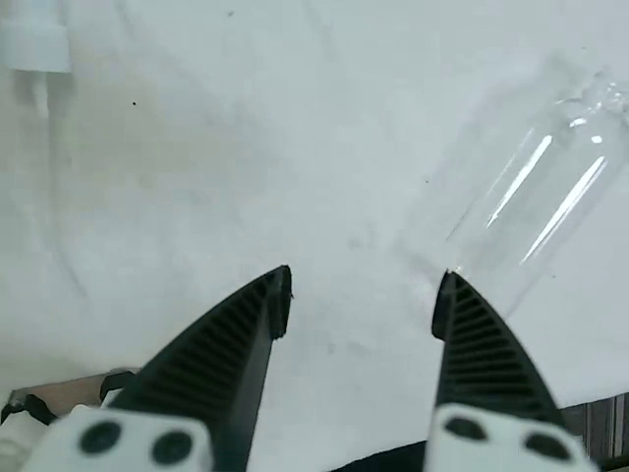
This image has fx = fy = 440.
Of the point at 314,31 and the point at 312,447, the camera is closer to the point at 314,31.
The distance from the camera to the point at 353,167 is 8.3 inches.
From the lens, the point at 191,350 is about 3.8 inches away.
